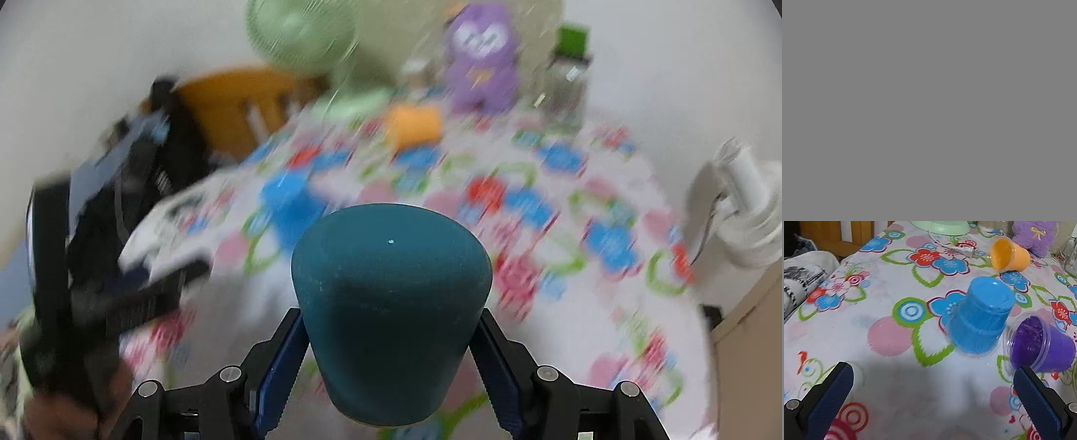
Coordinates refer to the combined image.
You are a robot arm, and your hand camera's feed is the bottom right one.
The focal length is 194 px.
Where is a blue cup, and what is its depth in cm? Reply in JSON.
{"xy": [977, 319], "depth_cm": 20.0}
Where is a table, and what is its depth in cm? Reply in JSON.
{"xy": [899, 403], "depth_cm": 17.8}
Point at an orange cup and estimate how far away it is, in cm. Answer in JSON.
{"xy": [1009, 255], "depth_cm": 35.5}
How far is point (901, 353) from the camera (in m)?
0.22
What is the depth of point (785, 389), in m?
0.15
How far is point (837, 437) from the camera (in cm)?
13.9
